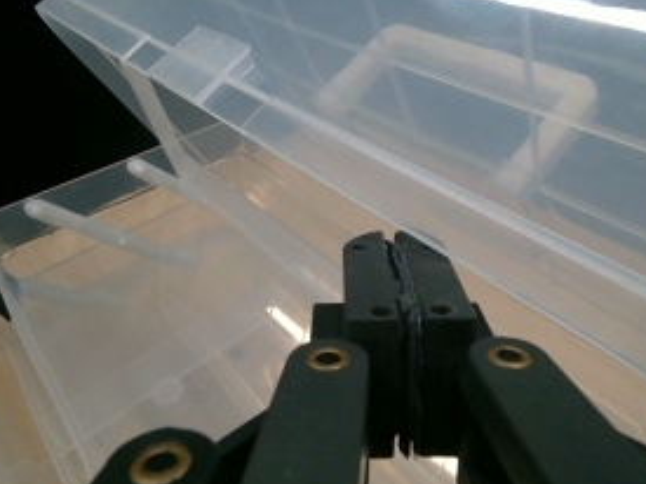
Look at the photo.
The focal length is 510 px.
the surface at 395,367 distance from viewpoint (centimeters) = 7.9
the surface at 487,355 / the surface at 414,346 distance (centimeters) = 1.5
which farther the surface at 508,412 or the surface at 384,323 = surface at 384,323
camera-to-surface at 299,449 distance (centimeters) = 5.4
